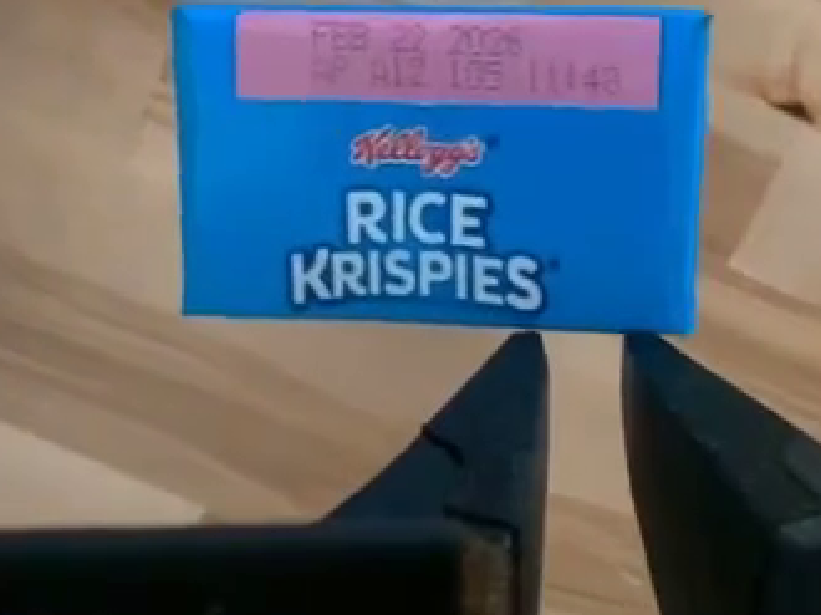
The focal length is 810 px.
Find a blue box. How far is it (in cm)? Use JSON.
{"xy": [441, 153], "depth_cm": 10.0}
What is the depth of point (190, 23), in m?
0.10
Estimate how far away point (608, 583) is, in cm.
24.2
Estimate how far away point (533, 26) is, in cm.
9.7
